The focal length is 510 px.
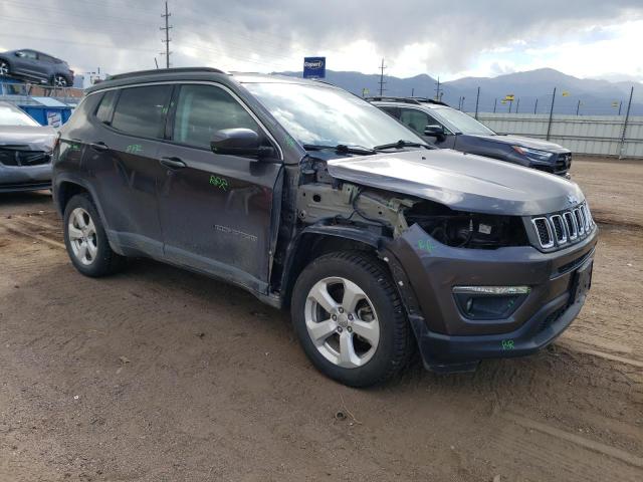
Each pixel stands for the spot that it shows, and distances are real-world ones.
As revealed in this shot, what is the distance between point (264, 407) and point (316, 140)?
1723mm

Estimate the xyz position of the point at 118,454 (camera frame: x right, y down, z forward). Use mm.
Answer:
(-1001, 1050, 2523)

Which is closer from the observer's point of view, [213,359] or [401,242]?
[401,242]

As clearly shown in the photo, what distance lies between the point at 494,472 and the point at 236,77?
299 cm

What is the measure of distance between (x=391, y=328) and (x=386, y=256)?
400 mm

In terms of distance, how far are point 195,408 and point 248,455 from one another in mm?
524

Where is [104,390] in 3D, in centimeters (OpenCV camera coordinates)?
(-130, 89, 307)

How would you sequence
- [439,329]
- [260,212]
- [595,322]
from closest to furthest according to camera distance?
[439,329] < [260,212] < [595,322]

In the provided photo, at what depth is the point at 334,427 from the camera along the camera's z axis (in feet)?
9.09

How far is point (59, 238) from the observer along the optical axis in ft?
20.9

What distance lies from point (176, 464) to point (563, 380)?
2386 mm

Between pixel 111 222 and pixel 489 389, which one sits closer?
pixel 489 389

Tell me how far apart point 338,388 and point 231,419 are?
665 millimetres

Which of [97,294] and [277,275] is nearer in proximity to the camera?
[277,275]

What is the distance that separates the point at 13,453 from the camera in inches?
99.0

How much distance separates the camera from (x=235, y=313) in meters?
4.18

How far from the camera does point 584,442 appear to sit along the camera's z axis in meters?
2.68

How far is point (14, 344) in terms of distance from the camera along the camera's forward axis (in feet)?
11.8

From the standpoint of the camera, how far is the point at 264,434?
8.88 ft

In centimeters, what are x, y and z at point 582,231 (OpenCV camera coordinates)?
(158, -6, 311)

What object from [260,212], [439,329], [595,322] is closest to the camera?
[439,329]

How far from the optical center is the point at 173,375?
10.7ft

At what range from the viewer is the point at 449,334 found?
2686mm
